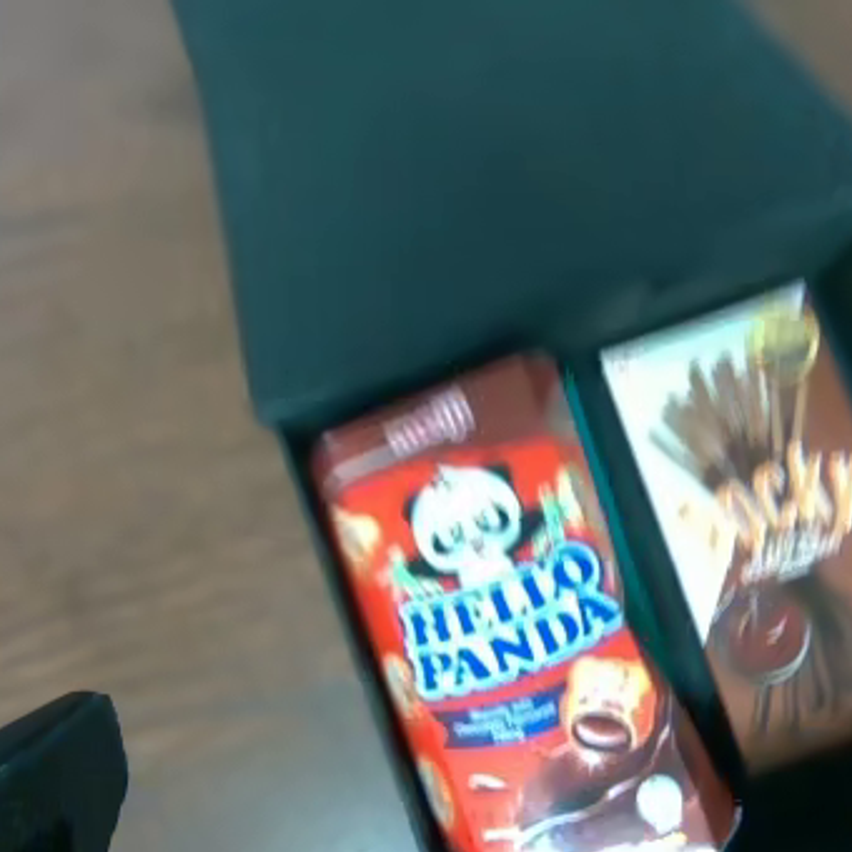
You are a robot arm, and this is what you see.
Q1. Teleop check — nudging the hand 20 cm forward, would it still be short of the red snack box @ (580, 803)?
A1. nope

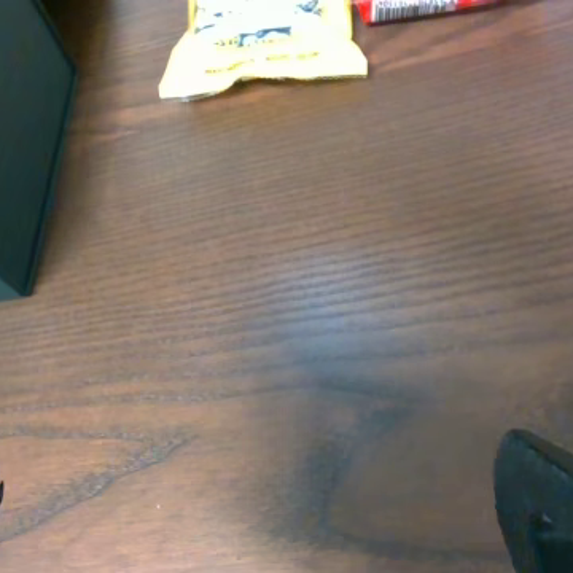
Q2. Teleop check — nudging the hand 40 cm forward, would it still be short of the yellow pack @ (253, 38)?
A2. nope

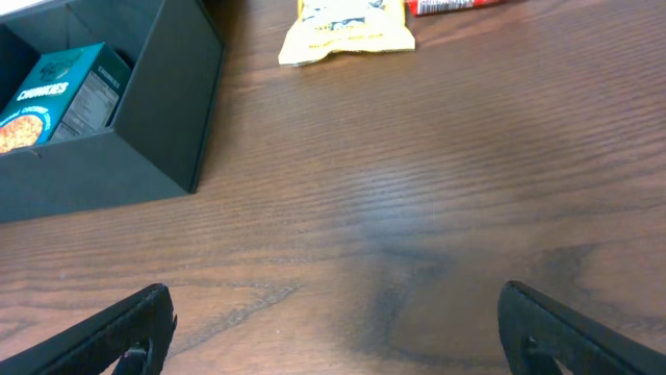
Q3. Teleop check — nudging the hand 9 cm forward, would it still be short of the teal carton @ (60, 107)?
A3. yep

